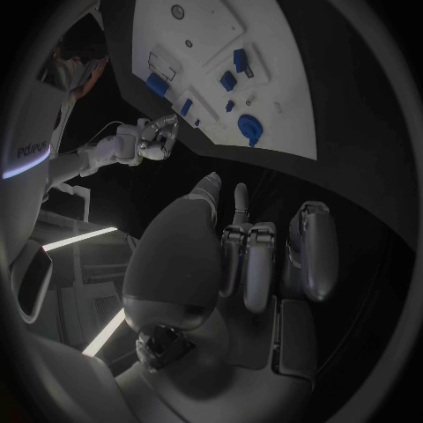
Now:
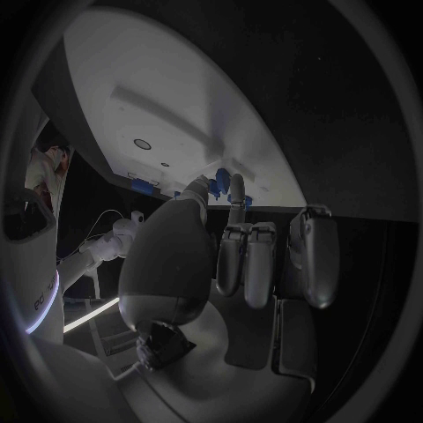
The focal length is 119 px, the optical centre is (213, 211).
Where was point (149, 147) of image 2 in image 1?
[182, 15]
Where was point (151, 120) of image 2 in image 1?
out of view
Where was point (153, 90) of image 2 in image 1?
out of view
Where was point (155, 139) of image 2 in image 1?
[191, 6]
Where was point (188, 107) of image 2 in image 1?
out of view
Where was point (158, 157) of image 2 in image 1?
[185, 32]
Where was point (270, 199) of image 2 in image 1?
[280, 133]
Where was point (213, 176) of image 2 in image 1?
[230, 67]
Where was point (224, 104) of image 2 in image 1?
out of view
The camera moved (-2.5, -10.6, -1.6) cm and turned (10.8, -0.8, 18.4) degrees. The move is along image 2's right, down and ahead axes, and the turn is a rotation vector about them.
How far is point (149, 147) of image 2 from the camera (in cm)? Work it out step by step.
Same point in image 1: (182, 15)
Lens distortion: too large to triangulate
Estimated depth: about 12.3 cm
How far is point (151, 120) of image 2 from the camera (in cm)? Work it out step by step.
Same point in image 1: out of view, so can't triangulate
Estimated depth: about 8.1 cm
